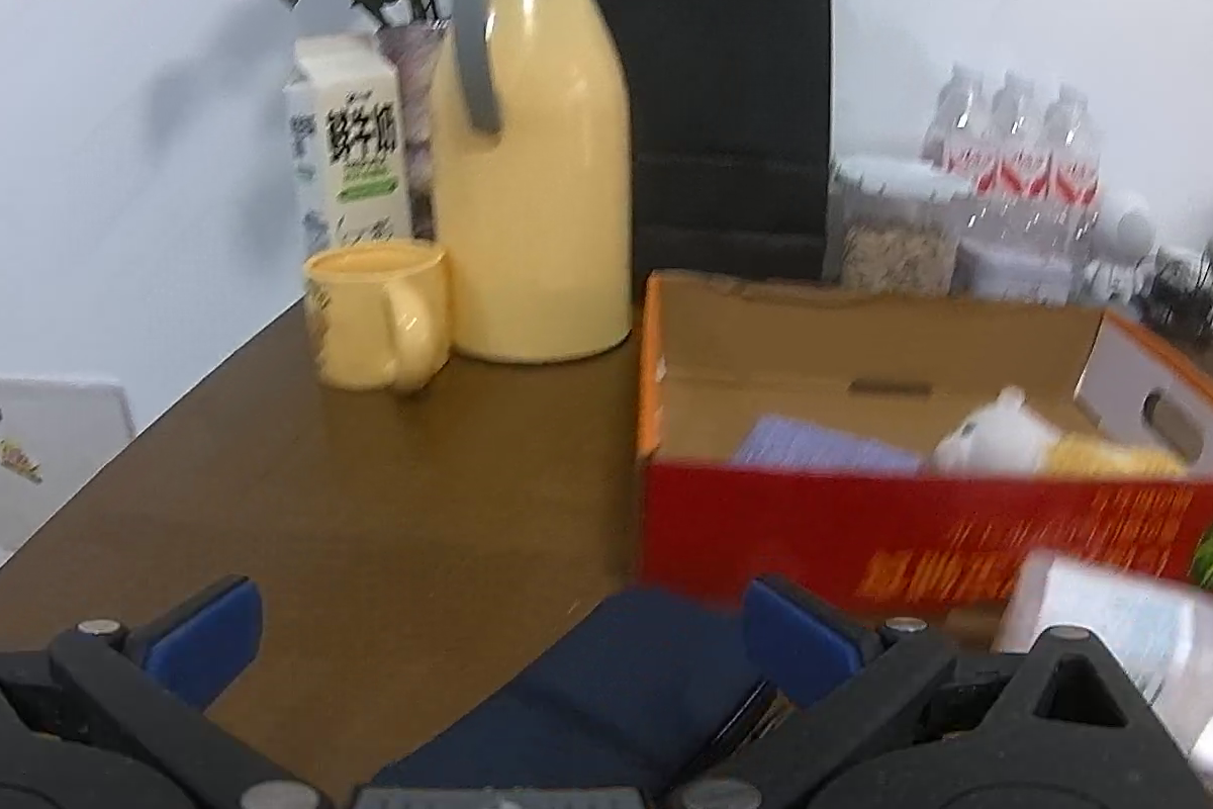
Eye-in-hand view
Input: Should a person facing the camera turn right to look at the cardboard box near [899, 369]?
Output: no
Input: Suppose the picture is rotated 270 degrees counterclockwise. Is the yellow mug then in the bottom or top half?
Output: top
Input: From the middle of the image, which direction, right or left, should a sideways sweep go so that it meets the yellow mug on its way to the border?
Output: left
